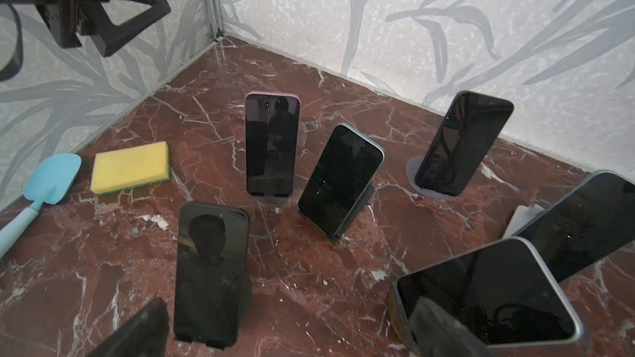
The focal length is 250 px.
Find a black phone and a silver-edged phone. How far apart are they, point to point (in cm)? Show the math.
Black phone: at (211, 270), depth ≈ 25.3 cm
Silver-edged phone: at (485, 297), depth ≈ 22.1 cm
Gap in the image plane ≈ 25.4 cm
Depth gap = 25.3 − 22.1 = 3.2 cm
Distance = √(gap in the image plane² + depth gap²) = √(25.4² + 3.2²) = 25.6 cm
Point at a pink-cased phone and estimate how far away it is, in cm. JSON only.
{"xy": [272, 141], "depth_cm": 33.6}
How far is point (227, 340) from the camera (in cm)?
26.4
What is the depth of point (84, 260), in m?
0.353
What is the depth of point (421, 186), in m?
0.401
